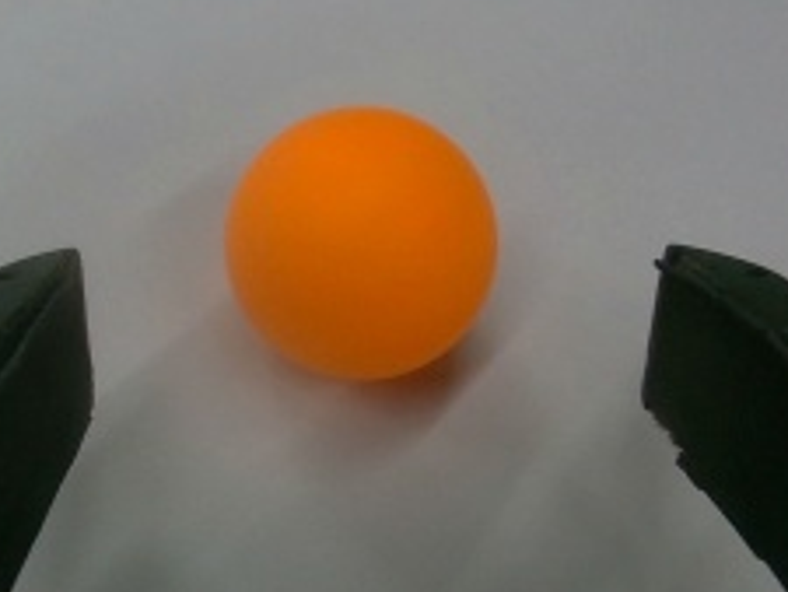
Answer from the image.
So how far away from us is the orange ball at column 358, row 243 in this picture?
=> Roughly 3.8 inches.
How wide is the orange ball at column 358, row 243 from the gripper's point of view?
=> Probably around 1.5 inches.
